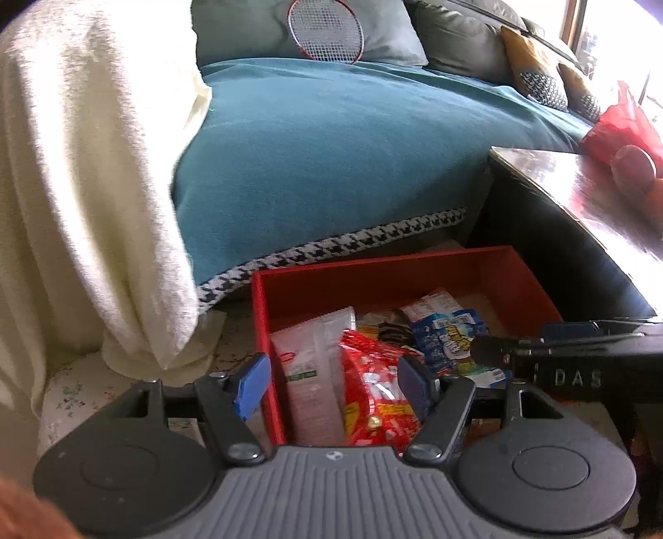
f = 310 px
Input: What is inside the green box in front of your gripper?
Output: The box is red, not green, and it holds several packets.
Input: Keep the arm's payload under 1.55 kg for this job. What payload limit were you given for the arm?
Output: Under 1.55 kg
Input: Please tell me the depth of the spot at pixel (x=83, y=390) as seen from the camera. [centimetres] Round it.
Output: ~21 cm
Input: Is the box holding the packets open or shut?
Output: Open at the top
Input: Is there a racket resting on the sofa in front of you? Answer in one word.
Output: Yes
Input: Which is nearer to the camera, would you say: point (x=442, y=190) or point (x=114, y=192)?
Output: Point (x=114, y=192)
